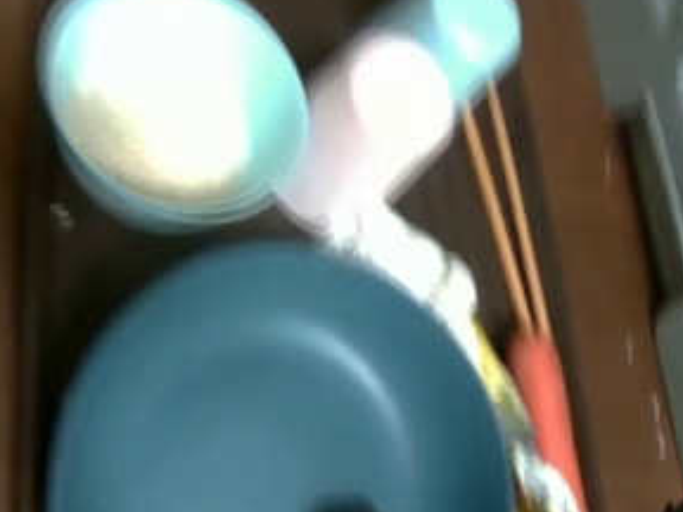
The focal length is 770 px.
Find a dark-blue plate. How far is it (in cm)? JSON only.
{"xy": [278, 406], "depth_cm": 36.1}
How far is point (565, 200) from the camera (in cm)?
50.1
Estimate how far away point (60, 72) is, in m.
0.346
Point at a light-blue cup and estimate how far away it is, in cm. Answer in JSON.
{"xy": [179, 8], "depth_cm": 37.3}
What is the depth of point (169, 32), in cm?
38.3
